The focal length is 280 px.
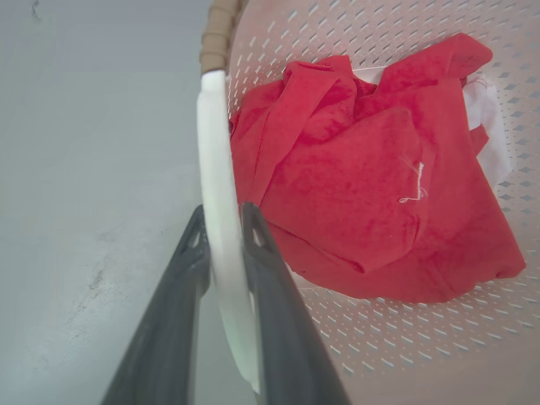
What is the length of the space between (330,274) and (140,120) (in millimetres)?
224

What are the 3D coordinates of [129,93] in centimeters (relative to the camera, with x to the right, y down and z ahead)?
(-13.8, -10.7, 25.3)

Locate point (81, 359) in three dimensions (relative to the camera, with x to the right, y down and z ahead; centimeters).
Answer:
(-18.1, 15.2, 24.4)

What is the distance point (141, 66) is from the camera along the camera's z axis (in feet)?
0.833

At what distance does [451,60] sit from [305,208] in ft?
0.591

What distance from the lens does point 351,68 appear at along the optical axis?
25.3 cm

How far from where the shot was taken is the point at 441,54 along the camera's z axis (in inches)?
9.45

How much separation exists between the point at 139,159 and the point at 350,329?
236mm

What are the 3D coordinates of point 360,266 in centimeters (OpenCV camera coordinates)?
(6.6, 4.7, 21.3)

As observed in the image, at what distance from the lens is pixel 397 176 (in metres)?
0.202

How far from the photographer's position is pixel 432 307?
9.48 inches

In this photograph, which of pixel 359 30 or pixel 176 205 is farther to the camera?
pixel 176 205

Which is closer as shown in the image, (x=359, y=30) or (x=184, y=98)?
(x=359, y=30)

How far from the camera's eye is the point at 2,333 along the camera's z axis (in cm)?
23.6

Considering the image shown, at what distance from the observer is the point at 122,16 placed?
249mm

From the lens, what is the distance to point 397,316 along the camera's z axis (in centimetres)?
23.3

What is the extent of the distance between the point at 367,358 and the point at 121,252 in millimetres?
224

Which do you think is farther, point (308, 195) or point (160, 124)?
point (160, 124)

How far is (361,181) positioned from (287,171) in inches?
2.08

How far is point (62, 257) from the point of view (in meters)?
0.245

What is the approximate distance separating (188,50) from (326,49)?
0.441ft
